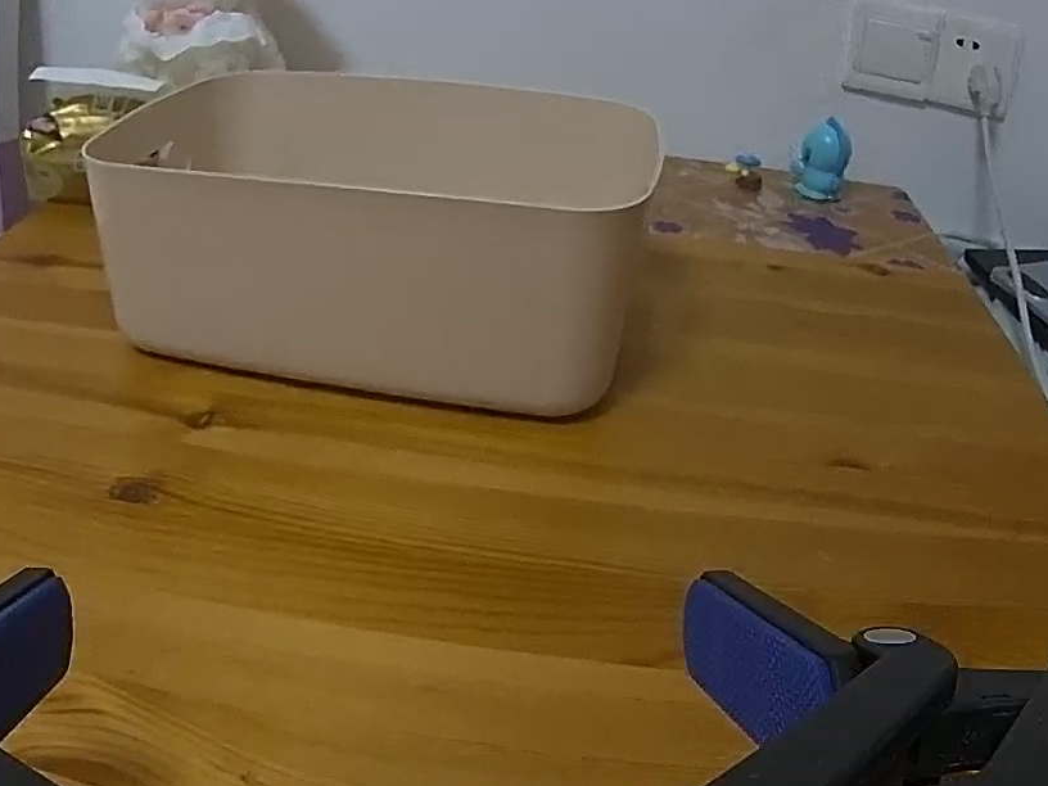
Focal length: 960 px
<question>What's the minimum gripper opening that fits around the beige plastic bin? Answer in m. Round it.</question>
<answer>~0.27 metres.</answer>
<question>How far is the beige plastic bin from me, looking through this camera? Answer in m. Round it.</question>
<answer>~0.43 metres.</answer>
